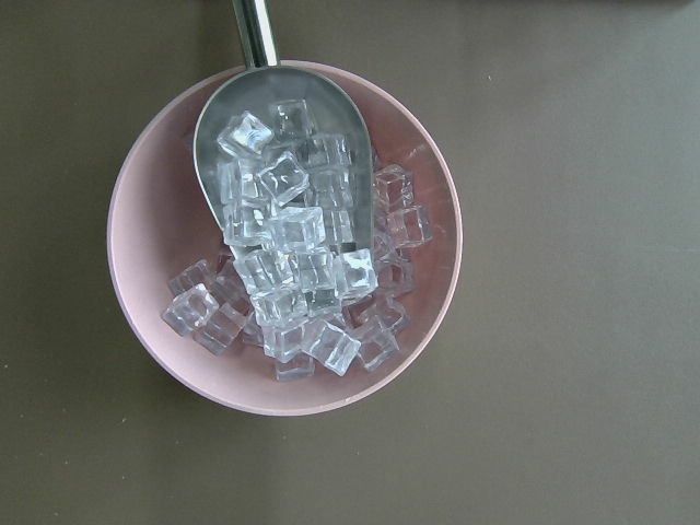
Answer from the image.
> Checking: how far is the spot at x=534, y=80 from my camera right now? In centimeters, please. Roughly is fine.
38 cm.
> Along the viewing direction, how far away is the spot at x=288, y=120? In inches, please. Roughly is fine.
11 in.
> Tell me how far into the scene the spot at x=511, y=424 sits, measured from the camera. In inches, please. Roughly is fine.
15 in.
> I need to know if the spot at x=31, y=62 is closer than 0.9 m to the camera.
Yes.
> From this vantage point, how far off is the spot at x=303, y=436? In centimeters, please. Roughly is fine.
37 cm.
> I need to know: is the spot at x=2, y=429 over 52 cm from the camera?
No.
